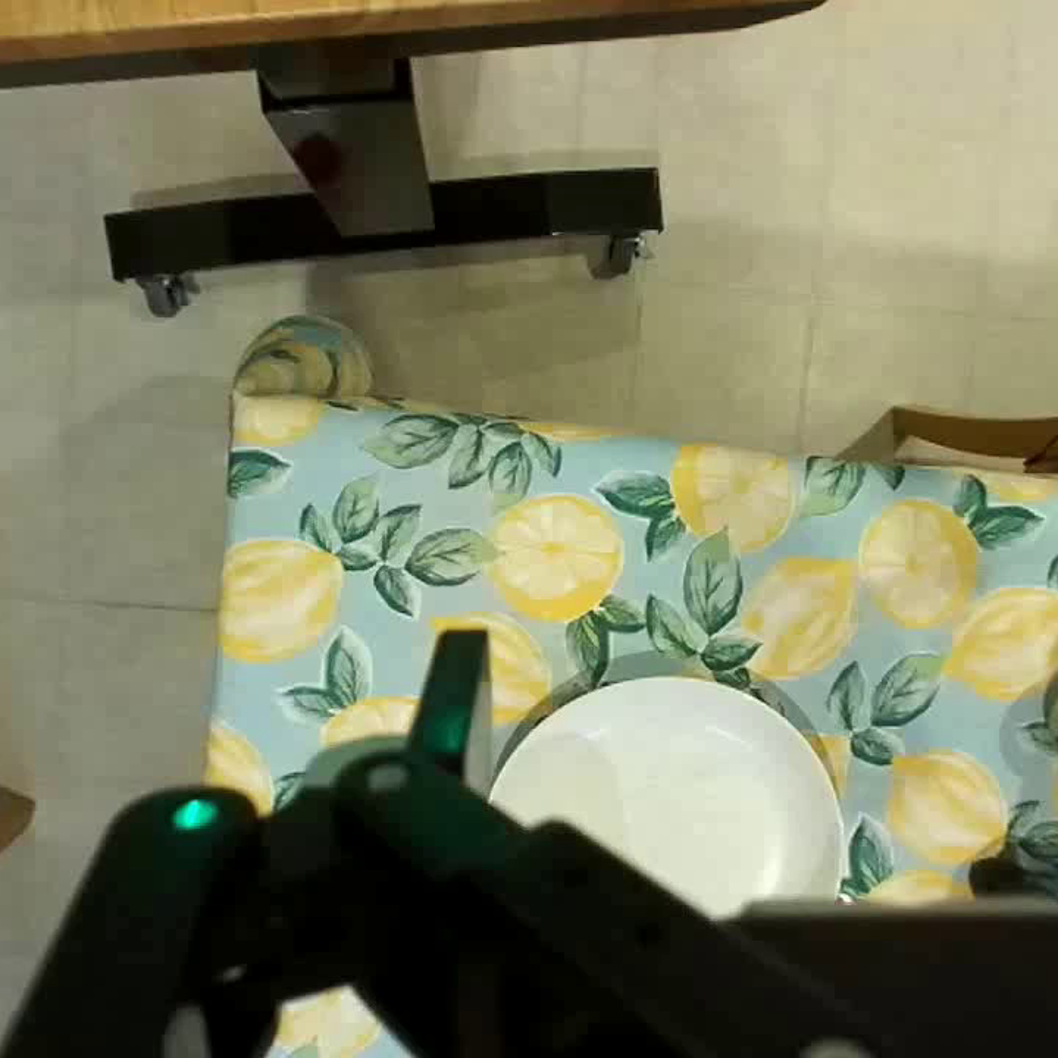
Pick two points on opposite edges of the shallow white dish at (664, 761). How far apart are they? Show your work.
Physical span ≈ 19.4 cm
Edge pixels: (549, 717), (840, 860)
Apparent span = √((840 − 549)² + (860 − 717)²) = 324 px
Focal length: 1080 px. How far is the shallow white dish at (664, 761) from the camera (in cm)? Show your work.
Distance = focal length × physical span / apparent span = 1080 × 19.4 / 324 = 64.7 cm
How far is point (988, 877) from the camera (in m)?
0.67
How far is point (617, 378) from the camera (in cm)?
139.3
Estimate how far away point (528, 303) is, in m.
1.37
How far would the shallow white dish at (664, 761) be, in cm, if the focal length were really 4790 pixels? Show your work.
Distance = focal length × physical span / apparent span = 4790 × 19.4 / 324 = 286.8 cm
